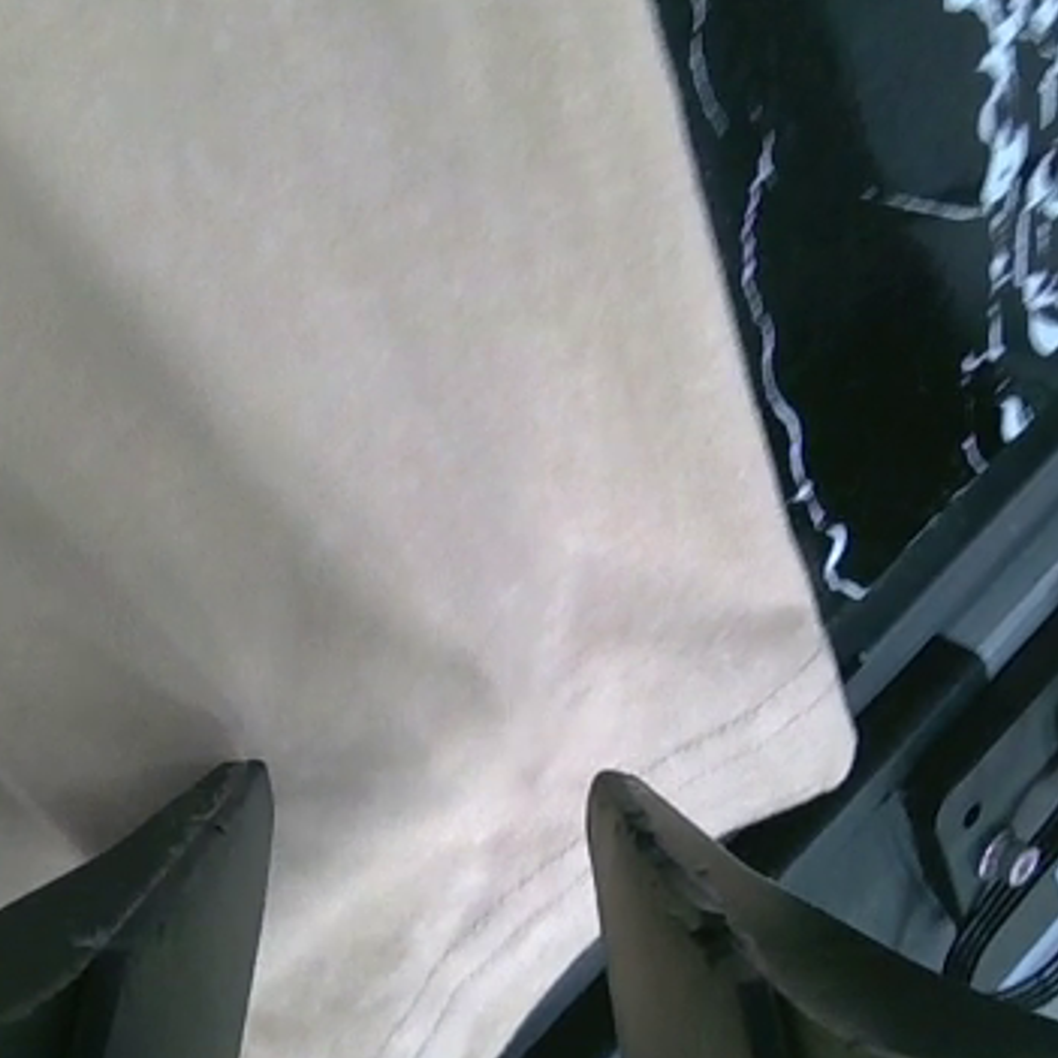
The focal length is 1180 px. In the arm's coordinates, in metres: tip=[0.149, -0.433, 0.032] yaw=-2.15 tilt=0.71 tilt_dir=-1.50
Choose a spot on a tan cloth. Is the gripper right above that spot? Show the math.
Tan cloth: at (79, 357)
Where the gripper would land: (377, 758)
Error right in the picture ≈ -0.032 m
Error up in the picture ≈ 0.057 m
Picture right, in the arm's axes = (cos(yaw), sin(yaw)) = (cos(-2.15), sin(-2.15)) = (-0.547, -0.837)
Picture up, in the arm's axes = (-sin(yaw), cos(yaw)) = (0.837, -0.547)
Move = error right × picture right + error up × picture up = -0.032 × (-0.547, -0.837) + 0.057 × (0.837, -0.547) = (0.065, -0.004) m
Goal = tip + move = (0.149, -0.433) + (0.065, -0.004) = (0.214, -0.437) m
Length of the move = √(0.065² + (-0.004)²) = 0.065 m
Lined up (within 0.02 m)? 0.065 ≥ 0.02, so no
